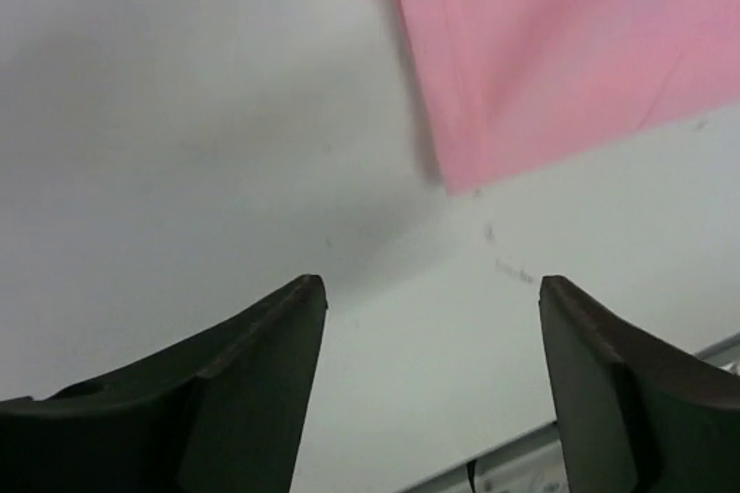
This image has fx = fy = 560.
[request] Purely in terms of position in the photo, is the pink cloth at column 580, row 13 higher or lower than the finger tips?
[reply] The pink cloth at column 580, row 13 is higher in the photo.
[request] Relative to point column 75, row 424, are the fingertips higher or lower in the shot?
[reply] In the shot, the fingertips appear higher than point column 75, row 424.
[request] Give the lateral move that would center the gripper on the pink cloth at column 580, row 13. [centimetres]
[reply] 4.7 cm right or so.
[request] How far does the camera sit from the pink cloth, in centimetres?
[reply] Estimated at 17.9 cm.
